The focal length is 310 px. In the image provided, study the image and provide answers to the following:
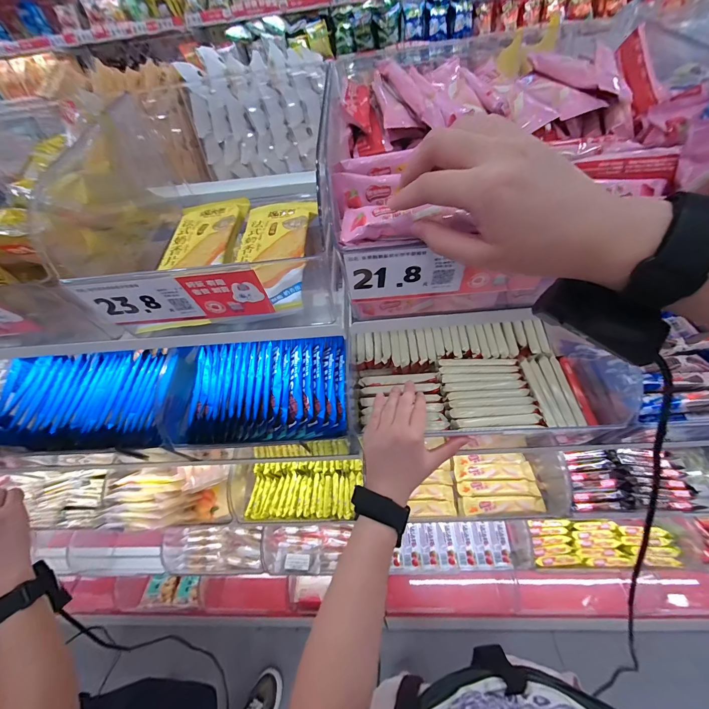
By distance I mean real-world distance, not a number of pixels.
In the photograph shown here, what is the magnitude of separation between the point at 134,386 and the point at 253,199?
341 millimetres

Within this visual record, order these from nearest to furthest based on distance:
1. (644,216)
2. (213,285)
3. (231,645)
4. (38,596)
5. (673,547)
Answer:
(644,216) → (213,285) → (38,596) → (673,547) → (231,645)

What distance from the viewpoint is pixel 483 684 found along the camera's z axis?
0.386 metres

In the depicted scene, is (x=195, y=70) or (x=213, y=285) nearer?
(x=213, y=285)

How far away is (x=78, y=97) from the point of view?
37.7 centimetres

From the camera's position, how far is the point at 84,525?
578 mm

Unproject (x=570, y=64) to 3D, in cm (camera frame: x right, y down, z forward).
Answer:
(21.1, -28.4, 30.5)

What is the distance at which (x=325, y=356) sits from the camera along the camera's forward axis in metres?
0.449

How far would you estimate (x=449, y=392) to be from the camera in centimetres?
45.4

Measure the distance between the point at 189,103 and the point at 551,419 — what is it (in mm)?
720

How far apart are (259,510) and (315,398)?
354 millimetres

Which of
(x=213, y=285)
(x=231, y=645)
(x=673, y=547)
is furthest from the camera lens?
(x=231, y=645)

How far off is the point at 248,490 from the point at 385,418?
44.1 centimetres

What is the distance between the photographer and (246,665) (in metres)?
1.135

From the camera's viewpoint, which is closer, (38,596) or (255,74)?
(38,596)

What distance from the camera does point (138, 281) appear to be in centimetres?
26.7

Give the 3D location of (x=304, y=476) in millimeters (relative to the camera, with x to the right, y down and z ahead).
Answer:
(-103, 250, 643)

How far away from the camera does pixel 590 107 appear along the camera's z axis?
0.895 ft

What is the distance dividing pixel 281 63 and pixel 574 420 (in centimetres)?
66.8

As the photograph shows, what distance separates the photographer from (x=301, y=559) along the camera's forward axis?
75.5 centimetres

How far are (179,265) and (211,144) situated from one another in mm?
287

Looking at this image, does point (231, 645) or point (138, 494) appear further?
point (231, 645)

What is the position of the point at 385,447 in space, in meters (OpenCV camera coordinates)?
(0.035, 0.105, 0.355)
